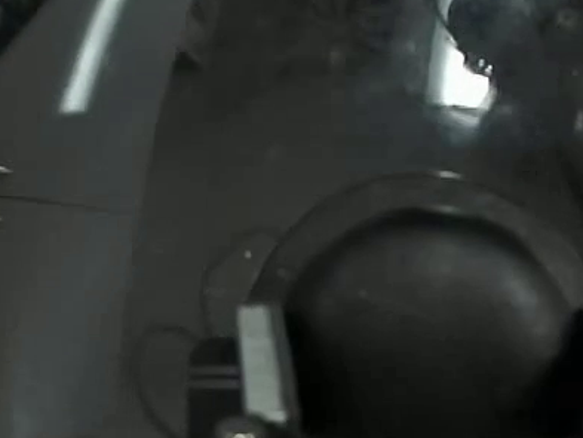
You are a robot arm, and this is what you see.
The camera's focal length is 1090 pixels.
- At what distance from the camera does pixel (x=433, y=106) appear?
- 8.7 inches.
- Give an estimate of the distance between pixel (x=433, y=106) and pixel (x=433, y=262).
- 2.0 inches.
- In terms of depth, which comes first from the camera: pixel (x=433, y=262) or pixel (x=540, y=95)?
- Pixel (x=433, y=262).
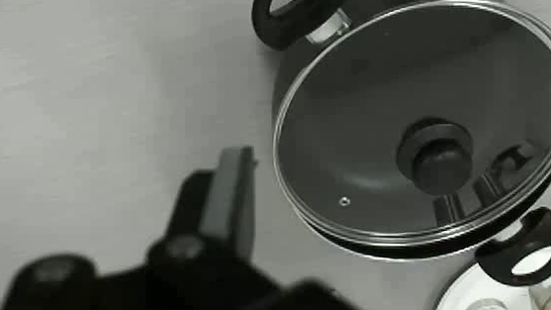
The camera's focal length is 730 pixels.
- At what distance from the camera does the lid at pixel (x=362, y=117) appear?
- 22.5 inches.
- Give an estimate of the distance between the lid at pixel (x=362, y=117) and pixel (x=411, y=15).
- 3.8 inches.
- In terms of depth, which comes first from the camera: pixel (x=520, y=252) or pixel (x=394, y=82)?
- Pixel (x=394, y=82).
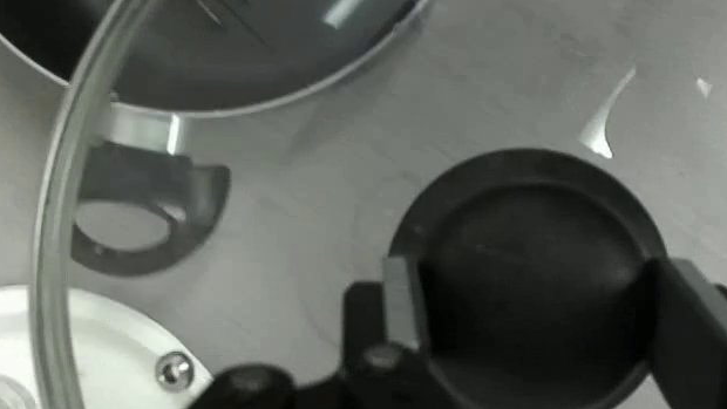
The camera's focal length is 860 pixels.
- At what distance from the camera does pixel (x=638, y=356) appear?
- 6.5 inches.
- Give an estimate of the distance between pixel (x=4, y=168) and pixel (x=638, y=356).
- 16.6 inches.
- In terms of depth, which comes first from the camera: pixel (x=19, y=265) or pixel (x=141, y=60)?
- Pixel (x=141, y=60).
